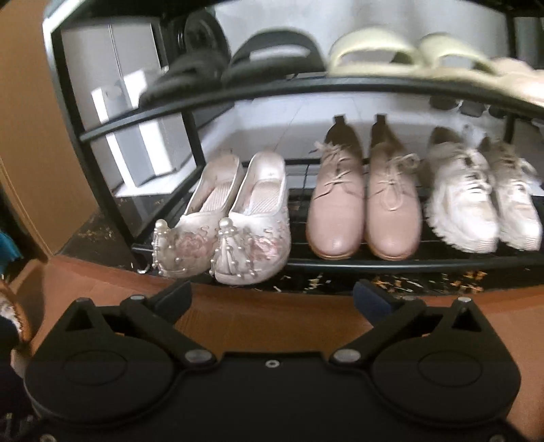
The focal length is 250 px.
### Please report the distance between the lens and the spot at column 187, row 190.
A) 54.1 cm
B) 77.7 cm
A)

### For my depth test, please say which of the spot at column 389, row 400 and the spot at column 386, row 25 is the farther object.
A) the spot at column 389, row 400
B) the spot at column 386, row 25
B)

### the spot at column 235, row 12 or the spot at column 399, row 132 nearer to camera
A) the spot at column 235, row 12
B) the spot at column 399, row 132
B)

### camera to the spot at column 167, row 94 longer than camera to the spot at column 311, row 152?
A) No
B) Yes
A)

